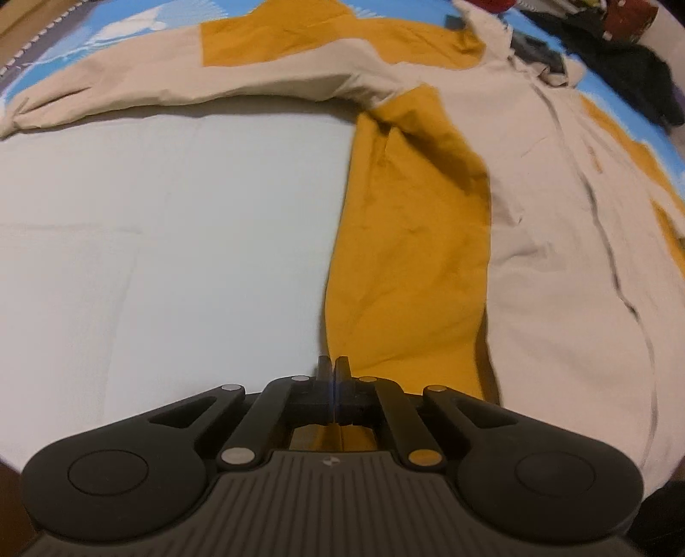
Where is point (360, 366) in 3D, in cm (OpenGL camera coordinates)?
(1.4, -4.6, -17.8)

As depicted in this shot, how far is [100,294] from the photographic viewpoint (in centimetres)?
18.0

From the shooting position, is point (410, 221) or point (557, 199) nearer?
point (410, 221)

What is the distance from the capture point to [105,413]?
0.501 ft

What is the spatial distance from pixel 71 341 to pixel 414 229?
26.2 cm

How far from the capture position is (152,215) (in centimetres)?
20.7

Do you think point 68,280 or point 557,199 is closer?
point 68,280

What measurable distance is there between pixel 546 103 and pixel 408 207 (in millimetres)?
355

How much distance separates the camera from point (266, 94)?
0.271 m

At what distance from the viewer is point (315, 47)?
0.271 meters

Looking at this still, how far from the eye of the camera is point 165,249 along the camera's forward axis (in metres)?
0.200

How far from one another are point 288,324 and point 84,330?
0.148 metres

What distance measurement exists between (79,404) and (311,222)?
21.1cm

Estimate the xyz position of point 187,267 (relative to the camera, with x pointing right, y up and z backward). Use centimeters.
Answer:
(-10.0, 1.2, -19.7)

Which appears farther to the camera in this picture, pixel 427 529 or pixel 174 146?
pixel 174 146

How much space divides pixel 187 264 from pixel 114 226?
78 millimetres

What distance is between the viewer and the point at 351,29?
271 mm

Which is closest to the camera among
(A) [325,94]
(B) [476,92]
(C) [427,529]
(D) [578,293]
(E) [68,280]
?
(C) [427,529]

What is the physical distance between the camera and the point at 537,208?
24.9 centimetres

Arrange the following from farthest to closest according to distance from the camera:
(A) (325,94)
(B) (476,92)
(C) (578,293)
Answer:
(B) (476,92), (A) (325,94), (C) (578,293)

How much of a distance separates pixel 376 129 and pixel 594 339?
26.7cm

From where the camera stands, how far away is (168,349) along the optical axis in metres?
0.176

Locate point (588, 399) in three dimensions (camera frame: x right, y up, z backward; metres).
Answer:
(0.205, -0.093, -0.187)
